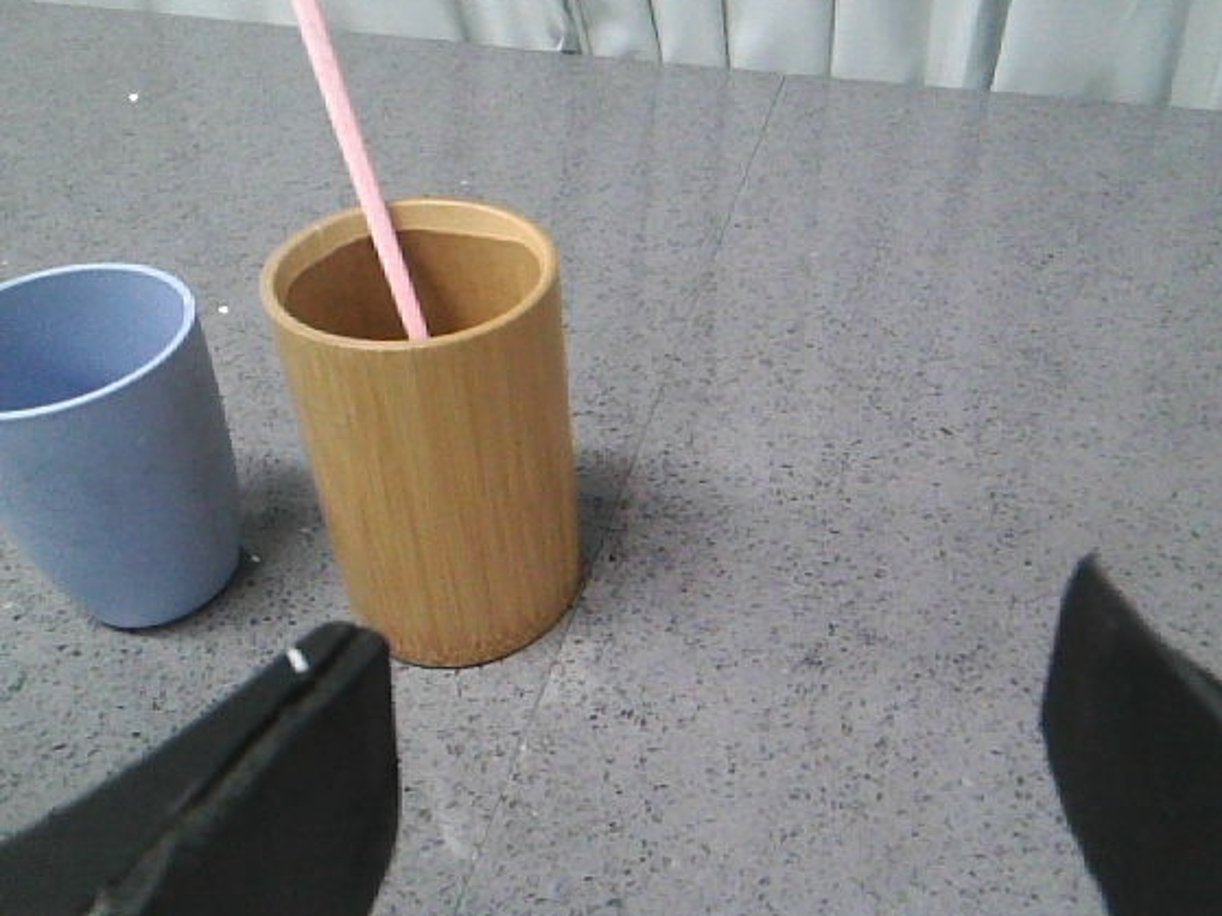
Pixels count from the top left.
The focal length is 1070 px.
The bamboo holder at pixel <440, 438> width, in centimeters?
Just about 7.6 centimetres.

I'd like the real length of the bamboo holder at pixel <440, 438>, please. Report lengths in centimeters.
14.9 centimetres, roughly.

Depth to the bamboo holder at pixel <440, 438>, please. Report lengths in centimeters.
29.8 centimetres or so.

